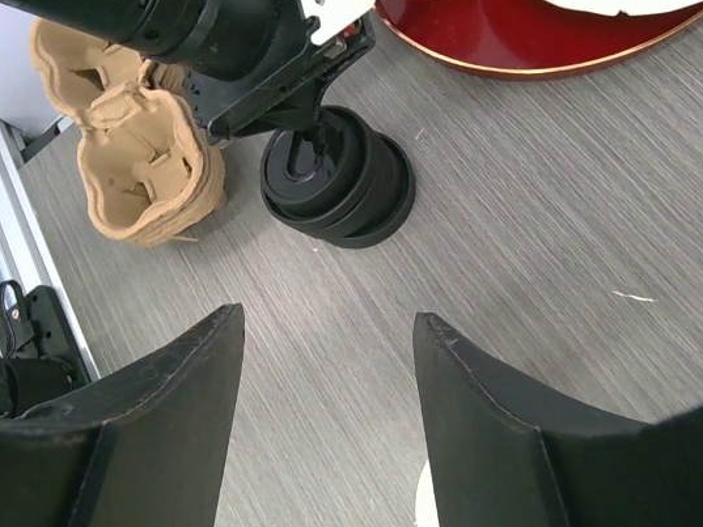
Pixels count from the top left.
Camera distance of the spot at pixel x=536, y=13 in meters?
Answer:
It's 0.379 metres away.
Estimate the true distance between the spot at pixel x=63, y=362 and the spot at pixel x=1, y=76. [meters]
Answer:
Estimated: 0.308 metres.
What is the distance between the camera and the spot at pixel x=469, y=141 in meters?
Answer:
About 0.380 metres from the camera.
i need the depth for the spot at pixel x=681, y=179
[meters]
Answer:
I'd say 0.333 metres.
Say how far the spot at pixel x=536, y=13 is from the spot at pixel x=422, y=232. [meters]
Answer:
Best guess: 0.182 metres.
